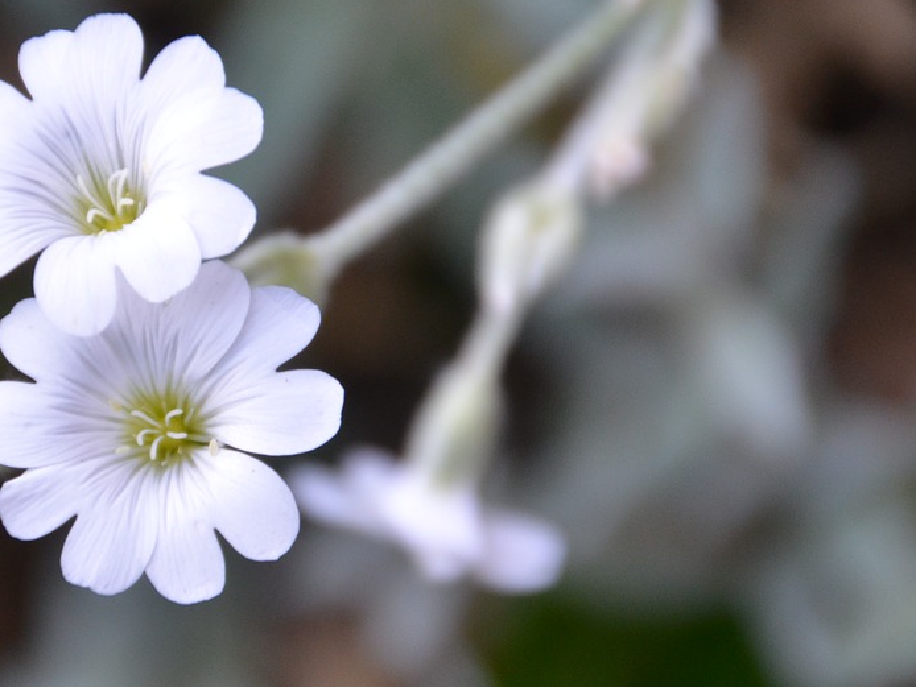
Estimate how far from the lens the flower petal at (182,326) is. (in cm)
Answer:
~10.9 cm
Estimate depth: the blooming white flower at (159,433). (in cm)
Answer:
~11.4 cm
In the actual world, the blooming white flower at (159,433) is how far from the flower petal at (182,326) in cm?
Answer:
~0.7 cm
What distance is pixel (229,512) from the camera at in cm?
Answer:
~10.7 cm
